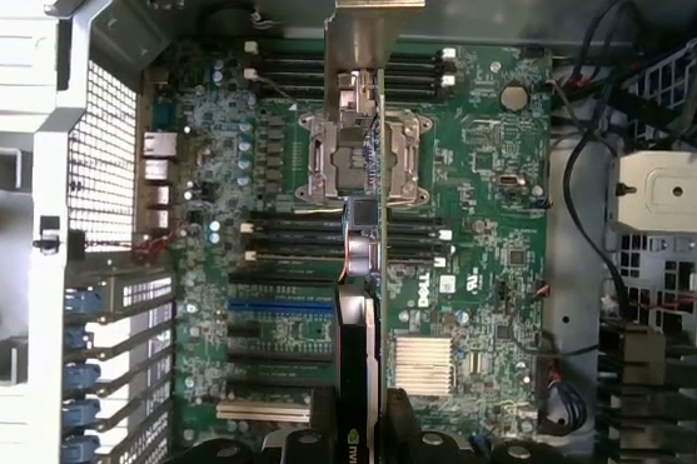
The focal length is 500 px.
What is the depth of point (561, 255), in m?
0.390
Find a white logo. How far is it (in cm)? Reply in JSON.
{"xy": [426, 289], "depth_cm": 38.1}
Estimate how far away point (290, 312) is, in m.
0.381
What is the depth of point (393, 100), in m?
0.378
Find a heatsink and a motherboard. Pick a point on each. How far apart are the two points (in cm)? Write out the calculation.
Heatsink: at (424, 365), depth ≈ 37.5 cm
Motherboard: at (473, 196), depth ≈ 37.9 cm
Gap across the image ≈ 13.4 cm
Depth gap = 37.9 - 37.5 = 0.4 cm
Total distance = √(gap across the image² + depth gap²) = √(13.4² + 0.4²) = 13.4 cm
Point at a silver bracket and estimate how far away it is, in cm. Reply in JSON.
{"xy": [369, 9], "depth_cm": 14.0}
